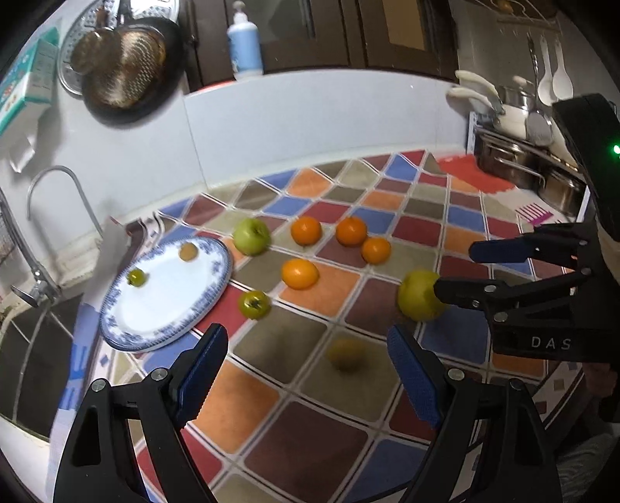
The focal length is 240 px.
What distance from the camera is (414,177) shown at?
0.478 meters

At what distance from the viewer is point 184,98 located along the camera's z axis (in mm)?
320

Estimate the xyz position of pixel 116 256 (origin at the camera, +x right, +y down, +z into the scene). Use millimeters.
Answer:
(-367, -13, 350)

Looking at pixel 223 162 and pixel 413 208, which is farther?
pixel 223 162

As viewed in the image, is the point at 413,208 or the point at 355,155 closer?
the point at 413,208

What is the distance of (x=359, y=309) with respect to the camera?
227mm

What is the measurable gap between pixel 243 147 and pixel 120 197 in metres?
0.292

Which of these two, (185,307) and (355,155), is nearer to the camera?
(185,307)

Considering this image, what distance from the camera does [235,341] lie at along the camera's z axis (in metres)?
0.214

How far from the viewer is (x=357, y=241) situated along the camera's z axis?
0.962 ft

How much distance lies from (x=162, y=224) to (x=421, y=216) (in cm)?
48.8

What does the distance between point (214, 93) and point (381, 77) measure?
355 millimetres

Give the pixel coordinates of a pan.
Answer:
(124, 73)

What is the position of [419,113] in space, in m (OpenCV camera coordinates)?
(0.281, -0.375, 0.464)

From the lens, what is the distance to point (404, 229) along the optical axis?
0.324 m

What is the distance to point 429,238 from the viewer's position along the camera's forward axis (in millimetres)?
300

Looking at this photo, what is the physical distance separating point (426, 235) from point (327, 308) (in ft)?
0.609

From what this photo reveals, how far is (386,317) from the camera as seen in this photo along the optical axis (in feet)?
0.707
